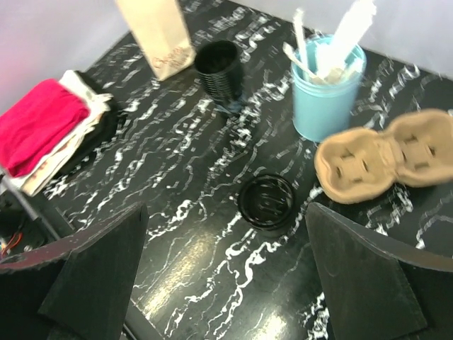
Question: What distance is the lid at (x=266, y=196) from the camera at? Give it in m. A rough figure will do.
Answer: About 0.44 meters.

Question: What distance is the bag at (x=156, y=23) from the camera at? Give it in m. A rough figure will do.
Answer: About 0.58 meters.

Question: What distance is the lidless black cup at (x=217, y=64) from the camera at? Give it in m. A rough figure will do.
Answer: About 0.54 meters.

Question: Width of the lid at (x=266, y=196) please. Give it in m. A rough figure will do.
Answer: About 0.08 meters.

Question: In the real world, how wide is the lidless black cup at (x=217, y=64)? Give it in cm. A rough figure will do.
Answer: About 8 centimeters.

